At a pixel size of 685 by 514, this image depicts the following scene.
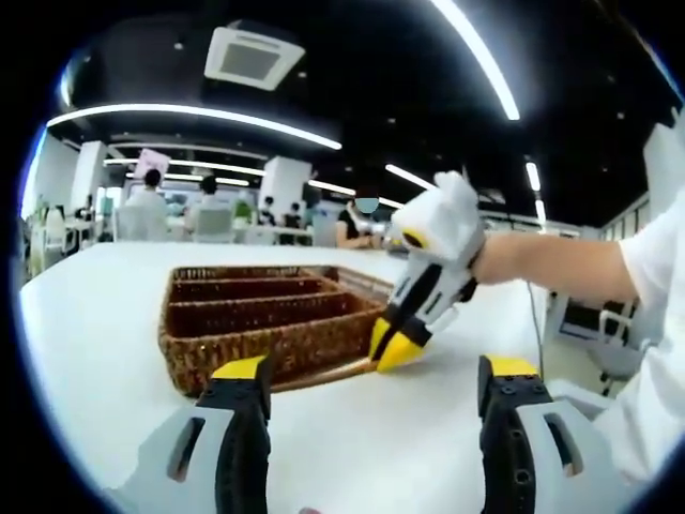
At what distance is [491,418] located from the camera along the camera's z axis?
2.53 inches

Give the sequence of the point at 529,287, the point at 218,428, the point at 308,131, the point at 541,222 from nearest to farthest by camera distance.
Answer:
the point at 218,428, the point at 529,287, the point at 308,131, the point at 541,222

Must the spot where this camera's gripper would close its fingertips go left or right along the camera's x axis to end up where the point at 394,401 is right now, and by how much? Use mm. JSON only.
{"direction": "right", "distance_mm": 29}

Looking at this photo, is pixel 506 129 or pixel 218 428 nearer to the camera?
pixel 218 428

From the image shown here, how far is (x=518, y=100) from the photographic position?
1.657 m

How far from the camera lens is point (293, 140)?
3.443 meters

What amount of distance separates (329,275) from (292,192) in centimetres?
393.1

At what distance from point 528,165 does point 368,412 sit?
171.92 inches

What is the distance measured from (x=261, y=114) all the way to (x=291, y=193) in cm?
169.7

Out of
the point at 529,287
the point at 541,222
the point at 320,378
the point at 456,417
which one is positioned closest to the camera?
the point at 456,417

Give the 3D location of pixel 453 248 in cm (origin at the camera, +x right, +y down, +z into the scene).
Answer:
(7.8, -1.3, 18.7)

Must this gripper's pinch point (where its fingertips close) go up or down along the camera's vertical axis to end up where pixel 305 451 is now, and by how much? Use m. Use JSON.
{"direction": "down", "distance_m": 0.070}

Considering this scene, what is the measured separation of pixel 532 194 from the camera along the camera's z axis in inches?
142.58

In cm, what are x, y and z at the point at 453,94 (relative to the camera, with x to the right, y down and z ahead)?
(106.3, -201.9, 198.7)

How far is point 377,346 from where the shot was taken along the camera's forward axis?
0.229 metres

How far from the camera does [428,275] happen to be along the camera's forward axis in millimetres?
236

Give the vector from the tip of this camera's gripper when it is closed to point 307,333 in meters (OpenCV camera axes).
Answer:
(-0.047, 0.011, 0.065)

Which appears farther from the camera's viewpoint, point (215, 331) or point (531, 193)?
point (531, 193)

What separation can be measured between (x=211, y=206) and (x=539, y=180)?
512.7 cm

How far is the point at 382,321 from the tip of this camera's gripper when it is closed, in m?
0.117

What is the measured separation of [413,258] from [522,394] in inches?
7.76

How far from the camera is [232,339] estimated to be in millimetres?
142

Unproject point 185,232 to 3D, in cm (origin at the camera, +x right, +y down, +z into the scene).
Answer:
(-170.1, -29.7, 164.8)

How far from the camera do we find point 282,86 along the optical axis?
6.321 ft

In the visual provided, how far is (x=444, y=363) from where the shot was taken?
24.0 cm

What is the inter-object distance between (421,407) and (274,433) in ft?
0.397

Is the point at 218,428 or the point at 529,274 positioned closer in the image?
the point at 218,428
